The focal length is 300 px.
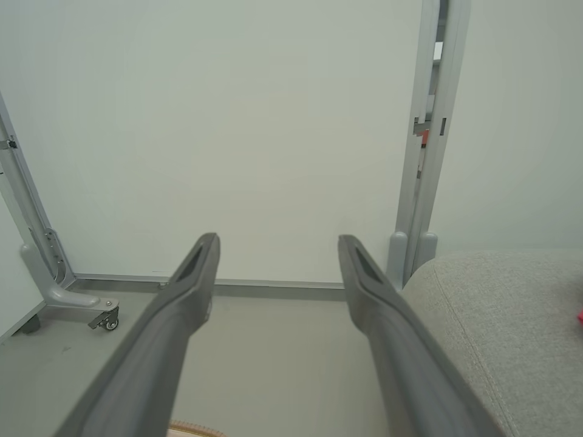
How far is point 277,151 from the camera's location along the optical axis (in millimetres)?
652

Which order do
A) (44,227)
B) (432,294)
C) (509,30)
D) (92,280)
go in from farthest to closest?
1. (92,280)
2. (44,227)
3. (509,30)
4. (432,294)

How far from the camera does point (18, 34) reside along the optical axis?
564 millimetres

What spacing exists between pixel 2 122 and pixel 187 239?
53.0 cm

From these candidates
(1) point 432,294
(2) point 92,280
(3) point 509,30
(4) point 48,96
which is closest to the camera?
(1) point 432,294

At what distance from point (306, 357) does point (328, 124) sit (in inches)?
20.15

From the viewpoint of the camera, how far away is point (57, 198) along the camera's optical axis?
733 mm

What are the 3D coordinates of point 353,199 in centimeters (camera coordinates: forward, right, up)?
(69.0, 14.2, 4.2)

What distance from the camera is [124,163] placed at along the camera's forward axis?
68.3 cm

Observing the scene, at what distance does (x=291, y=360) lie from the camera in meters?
0.664

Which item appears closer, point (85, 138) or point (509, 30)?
point (509, 30)

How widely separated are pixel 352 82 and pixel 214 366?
665 millimetres

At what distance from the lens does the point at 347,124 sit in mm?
620

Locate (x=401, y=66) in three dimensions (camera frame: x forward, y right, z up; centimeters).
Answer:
(56.9, 20.7, 28.7)

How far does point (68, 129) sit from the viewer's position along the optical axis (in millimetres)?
651

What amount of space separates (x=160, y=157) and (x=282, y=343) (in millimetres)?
526

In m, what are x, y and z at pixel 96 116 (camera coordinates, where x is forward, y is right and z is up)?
(0.637, -0.445, 0.233)

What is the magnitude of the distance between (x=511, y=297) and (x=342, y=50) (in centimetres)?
48.6

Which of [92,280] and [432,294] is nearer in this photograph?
[432,294]

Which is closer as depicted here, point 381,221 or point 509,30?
point 509,30

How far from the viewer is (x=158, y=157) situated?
26.47 inches

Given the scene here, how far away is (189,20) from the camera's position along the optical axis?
0.550 metres

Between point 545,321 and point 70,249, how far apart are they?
1.022 m
